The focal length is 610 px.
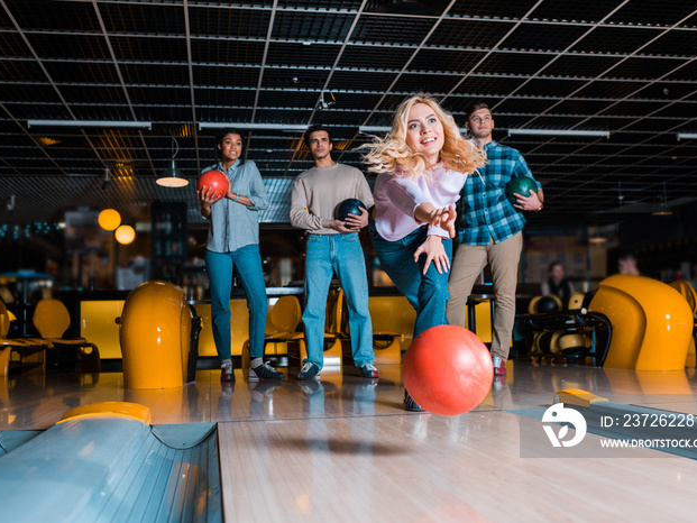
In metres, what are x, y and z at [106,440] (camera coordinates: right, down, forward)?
(-0.52, 0.39, 1.31)

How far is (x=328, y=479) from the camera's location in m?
1.11

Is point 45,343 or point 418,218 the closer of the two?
point 418,218

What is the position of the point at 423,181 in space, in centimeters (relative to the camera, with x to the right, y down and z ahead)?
(26, -28, 211)

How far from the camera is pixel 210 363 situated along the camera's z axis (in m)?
6.39

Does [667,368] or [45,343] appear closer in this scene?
[667,368]

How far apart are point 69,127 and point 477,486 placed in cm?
844

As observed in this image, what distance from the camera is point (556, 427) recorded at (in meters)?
1.55

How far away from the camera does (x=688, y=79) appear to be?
7.17 m

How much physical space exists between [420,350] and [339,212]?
1.53m

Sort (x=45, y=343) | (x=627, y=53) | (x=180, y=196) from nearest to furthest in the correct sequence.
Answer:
(x=45, y=343) → (x=627, y=53) → (x=180, y=196)

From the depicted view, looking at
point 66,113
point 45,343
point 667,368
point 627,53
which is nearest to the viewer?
point 667,368

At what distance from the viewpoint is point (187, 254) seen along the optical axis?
1486 cm

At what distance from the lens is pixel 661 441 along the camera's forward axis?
141 centimetres

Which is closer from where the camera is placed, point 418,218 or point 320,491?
point 320,491

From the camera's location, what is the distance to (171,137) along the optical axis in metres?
8.81

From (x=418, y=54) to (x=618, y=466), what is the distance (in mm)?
5807

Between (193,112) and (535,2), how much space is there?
14.5ft

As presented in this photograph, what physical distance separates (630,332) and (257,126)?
19.4ft

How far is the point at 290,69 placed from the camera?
662 cm

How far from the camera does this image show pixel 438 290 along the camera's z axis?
2.27 metres

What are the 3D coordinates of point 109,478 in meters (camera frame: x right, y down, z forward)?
(-0.43, 0.39, 1.09)

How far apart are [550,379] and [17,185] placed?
11796mm
